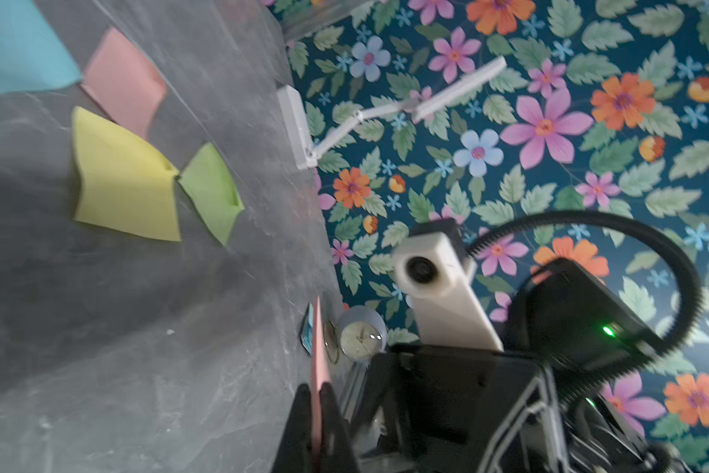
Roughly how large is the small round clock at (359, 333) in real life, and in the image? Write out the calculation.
True span ≈ 8.0 cm
Opposite edges: (338, 333), (386, 333)
Span in the image = 386 - 338 = 48 px
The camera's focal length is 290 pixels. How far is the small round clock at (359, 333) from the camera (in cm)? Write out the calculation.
Depth = focal length * true span / span in the image = 290 * 8.0 / 48 = 48.3 cm
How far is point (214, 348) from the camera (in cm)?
25.7
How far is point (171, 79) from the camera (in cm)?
27.8
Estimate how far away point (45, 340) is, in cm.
14.9
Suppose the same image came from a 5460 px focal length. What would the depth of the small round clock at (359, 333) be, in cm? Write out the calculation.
Depth = focal length * true span / span in the image = 5460 * 8.0 / 48 = 910.0 cm
